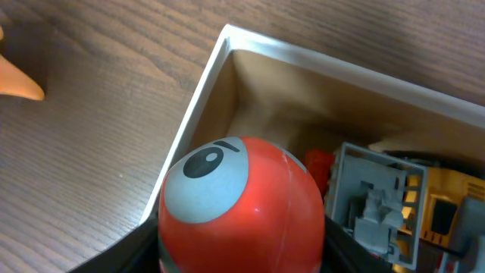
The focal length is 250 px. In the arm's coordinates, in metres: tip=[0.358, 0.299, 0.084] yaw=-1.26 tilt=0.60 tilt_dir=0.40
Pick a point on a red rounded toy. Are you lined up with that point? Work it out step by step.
Red rounded toy: at (241, 216)
Going straight down, the gripper lands at: (239, 225)
Offset right in the picture: about 0.001 m
Offset up in the picture: about 0.008 m
Picture right, in the arm's axes = (cos(yaw), sin(yaw)) = (cos(-1.26), sin(-1.26)) = (0.306, -0.952)
Picture up, in the arm's axes = (-sin(yaw), cos(yaw)) = (0.952, 0.306)
Move = offset right * picture right + offset up * picture up = 0.001 * (0.306, -0.952) + 0.008 * (0.952, 0.306) = (0.008, 0.001) m
Target = tip + move = (0.358, 0.299) + (0.008, 0.001) = (0.366, 0.300) m
Length of the move = sqrt(0.008^2 + 0.001^2) = 0.008 m
Lined up (within 0.02 m)? 0.008 < 0.02, so yes
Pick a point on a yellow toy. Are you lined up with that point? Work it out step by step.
Yellow toy: at (17, 84)
Going straight down, the gripper lands at: (239, 225)
Offset right in the picture: about -0.169 m
Offset up in the picture: about 0.084 m
Picture right, in the arm's axes = (cos(yaw), sin(yaw)) = (cos(-1.26), sin(-1.26)) = (0.306, -0.952)
Picture up, in the arm's axes = (-sin(yaw), cos(yaw)) = (0.952, 0.306)
Move = offset right * picture right + offset up * picture up = -0.169 * (0.306, -0.952) + 0.084 * (0.952, 0.306) = (0.028, 0.187) m
Target = tip + move = (0.358, 0.299) + (0.028, 0.187) = (0.386, 0.486) m
Length of the move = sqrt(0.028^2 + 0.187^2) = 0.189 m
Lined up (within 0.02 m)? 0.189 >= 0.02, so no
